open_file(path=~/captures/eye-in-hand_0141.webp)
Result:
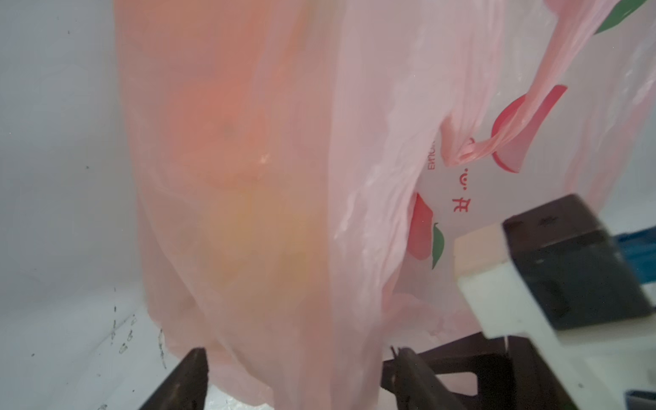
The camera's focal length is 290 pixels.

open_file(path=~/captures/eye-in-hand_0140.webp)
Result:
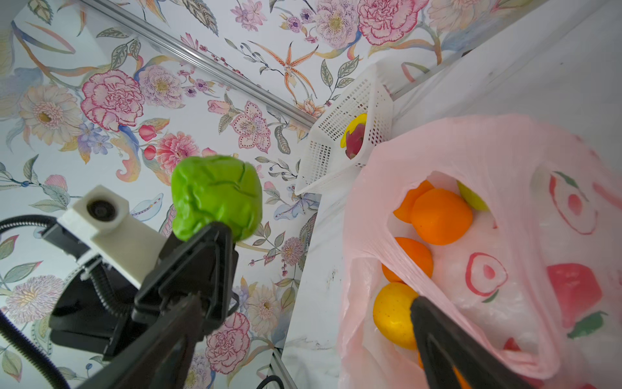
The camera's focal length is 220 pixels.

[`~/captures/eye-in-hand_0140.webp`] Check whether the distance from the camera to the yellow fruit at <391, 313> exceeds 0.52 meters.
no
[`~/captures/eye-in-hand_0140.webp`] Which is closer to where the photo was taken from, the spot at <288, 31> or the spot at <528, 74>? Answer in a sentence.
The spot at <528, 74> is in front.
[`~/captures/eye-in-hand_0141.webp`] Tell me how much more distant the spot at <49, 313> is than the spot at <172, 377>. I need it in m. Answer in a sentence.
The spot at <49, 313> sits 0.084 meters further back.
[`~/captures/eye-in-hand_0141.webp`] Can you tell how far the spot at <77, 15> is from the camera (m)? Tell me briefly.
Looks like 0.185 meters.
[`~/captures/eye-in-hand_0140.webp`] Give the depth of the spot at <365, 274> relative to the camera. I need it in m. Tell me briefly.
Maybe 0.267 meters.
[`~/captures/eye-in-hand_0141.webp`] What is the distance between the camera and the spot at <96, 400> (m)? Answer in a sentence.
It's about 0.162 meters away.
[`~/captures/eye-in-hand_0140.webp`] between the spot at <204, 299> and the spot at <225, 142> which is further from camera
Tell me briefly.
The spot at <225, 142>, I'd say.
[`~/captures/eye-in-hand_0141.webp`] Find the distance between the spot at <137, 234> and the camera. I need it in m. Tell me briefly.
Approximately 0.182 meters.
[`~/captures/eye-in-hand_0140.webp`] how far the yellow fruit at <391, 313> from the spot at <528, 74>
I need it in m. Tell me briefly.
Looks like 0.369 meters.
